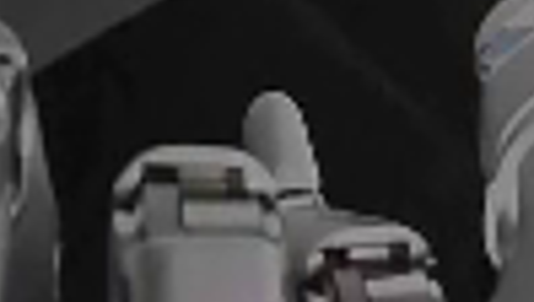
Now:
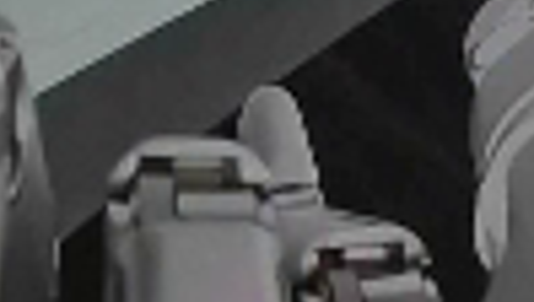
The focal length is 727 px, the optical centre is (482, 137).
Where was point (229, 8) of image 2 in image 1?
out of view
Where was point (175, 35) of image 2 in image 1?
out of view
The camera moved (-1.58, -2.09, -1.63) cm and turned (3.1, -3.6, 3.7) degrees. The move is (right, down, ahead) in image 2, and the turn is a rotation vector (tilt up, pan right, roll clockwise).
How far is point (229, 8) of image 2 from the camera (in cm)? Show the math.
In image 1: out of view, so can't triangulate
Depth by eye ~ 33.7 cm
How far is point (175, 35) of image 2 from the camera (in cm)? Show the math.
In image 1: out of view, so can't triangulate
Depth by eye ~ 30.7 cm
